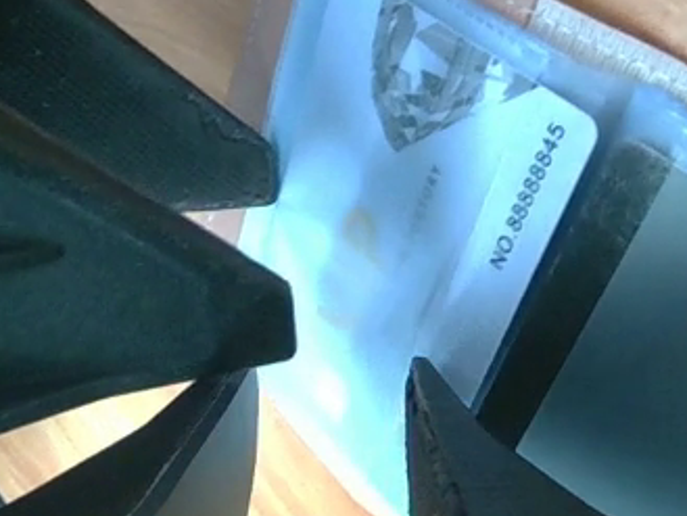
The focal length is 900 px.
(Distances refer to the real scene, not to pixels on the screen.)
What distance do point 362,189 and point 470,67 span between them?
31 millimetres

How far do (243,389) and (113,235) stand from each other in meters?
0.031

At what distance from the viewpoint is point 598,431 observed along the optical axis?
140 millimetres

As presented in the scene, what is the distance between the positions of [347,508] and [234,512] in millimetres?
73

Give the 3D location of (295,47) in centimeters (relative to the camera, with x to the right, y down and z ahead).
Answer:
(-0.9, -3.9, 16.6)

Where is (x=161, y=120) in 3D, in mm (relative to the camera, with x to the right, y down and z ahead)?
(-33, -25, 164)

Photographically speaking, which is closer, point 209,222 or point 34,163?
point 34,163

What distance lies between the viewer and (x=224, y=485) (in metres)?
0.115

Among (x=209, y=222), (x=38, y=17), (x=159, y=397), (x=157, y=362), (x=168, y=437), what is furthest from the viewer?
(x=159, y=397)

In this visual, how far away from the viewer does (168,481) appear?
0.296 ft

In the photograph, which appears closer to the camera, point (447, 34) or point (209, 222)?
point (447, 34)

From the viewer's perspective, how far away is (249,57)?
0.588ft

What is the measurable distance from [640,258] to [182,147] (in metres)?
0.084

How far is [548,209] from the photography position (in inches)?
5.34

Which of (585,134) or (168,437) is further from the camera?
(585,134)

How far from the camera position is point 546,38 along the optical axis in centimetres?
13.4

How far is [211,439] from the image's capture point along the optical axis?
0.346 ft

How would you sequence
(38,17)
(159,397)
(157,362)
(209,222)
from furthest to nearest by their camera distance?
1. (159,397)
2. (209,222)
3. (38,17)
4. (157,362)

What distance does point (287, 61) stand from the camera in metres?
0.168

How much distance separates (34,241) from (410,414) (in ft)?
0.179

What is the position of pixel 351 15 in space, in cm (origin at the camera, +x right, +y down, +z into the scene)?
(0.2, -4.2, 15.5)

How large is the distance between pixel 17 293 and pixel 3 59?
57 millimetres

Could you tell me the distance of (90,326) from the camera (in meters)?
0.121
